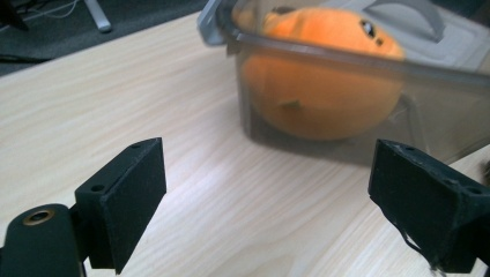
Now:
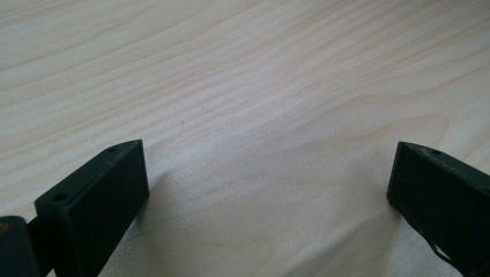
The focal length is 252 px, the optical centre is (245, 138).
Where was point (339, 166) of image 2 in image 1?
out of view
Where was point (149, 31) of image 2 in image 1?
hidden
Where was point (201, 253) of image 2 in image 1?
out of view
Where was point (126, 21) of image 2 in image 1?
hidden
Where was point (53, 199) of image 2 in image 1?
on the gripper
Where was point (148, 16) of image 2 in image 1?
hidden
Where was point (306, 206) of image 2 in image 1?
out of view
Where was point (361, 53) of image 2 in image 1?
[251, 211]
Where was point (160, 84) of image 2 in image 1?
hidden
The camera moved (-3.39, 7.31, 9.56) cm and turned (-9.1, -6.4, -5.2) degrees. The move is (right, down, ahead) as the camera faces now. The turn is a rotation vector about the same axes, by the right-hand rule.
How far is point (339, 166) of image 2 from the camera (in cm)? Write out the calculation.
Same point in image 1: out of view, so can't triangulate
Estimated depth ≈ 10.2 cm
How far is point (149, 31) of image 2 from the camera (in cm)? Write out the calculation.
Same point in image 1: hidden, so can't triangulate
Estimated depth ≈ 13.8 cm
